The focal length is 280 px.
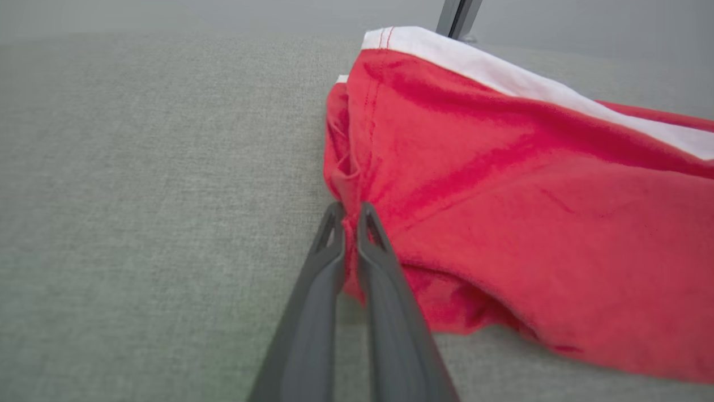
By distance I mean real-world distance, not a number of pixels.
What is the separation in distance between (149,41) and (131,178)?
15.7 cm

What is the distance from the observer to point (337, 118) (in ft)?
0.51

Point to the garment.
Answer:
[505, 195]

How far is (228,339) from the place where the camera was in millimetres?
101

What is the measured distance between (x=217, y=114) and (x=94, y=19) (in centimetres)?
55.1

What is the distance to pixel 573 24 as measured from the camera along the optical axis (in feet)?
1.63

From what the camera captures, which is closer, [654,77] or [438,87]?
[438,87]

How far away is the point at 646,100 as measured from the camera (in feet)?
0.67

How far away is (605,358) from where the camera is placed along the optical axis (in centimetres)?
9.9

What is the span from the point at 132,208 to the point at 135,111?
7.6 centimetres

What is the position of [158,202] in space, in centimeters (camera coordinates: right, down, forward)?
(-9.4, 0.1, 13.0)

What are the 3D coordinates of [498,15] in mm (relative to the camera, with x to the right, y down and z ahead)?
(261, -342, 489)

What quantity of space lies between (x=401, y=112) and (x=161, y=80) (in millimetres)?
166

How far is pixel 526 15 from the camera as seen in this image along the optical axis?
0.49 metres

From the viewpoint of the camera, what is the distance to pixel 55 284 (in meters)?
0.11

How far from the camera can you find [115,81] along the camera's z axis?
183mm

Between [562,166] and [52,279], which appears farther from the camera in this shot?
[562,166]

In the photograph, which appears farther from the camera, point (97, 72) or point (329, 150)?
point (97, 72)
